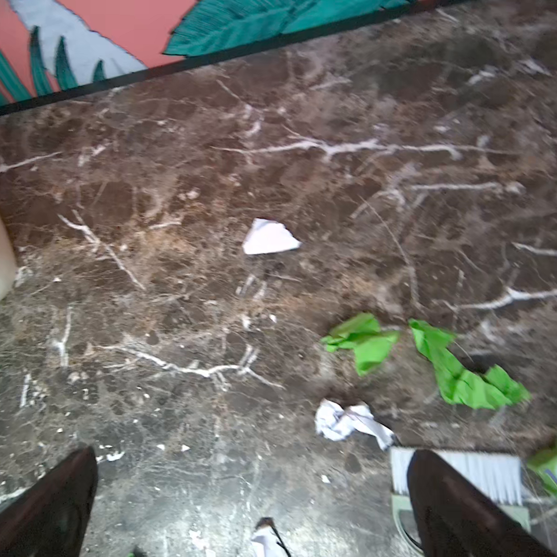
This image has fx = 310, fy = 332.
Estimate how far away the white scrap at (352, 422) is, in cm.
29.0
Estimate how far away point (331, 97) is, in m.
0.373
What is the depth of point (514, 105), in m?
0.329
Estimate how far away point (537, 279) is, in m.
0.298
